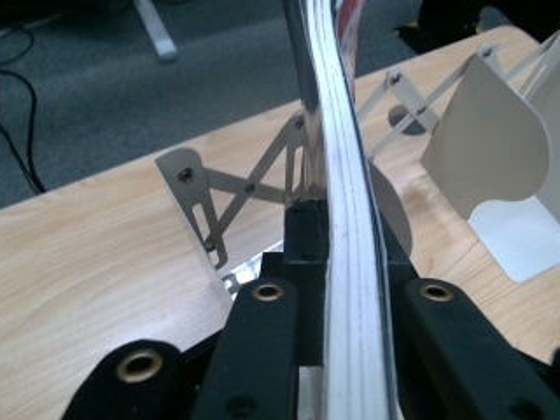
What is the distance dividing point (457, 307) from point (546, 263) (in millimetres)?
351

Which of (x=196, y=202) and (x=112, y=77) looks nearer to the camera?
(x=196, y=202)

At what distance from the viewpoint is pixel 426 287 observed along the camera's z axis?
0.241ft

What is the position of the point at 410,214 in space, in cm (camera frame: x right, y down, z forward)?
(12.9, 0.4, 37.0)

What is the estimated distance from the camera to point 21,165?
1.192 meters

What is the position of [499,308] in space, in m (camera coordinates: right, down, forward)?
(0.191, 0.086, 0.321)

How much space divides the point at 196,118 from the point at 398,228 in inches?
46.45

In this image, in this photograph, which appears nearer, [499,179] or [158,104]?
[499,179]

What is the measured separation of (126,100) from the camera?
4.363 feet

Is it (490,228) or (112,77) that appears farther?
(112,77)

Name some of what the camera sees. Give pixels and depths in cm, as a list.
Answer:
- end plate [525, 149]: 25.3 cm

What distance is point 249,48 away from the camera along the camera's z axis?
4.849 ft

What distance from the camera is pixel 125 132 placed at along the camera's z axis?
1.260 metres

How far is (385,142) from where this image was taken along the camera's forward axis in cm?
33.9

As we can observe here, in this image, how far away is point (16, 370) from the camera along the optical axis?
0.987 feet

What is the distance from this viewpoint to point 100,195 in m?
0.381

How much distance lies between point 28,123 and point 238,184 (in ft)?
4.372

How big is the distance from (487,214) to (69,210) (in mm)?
409
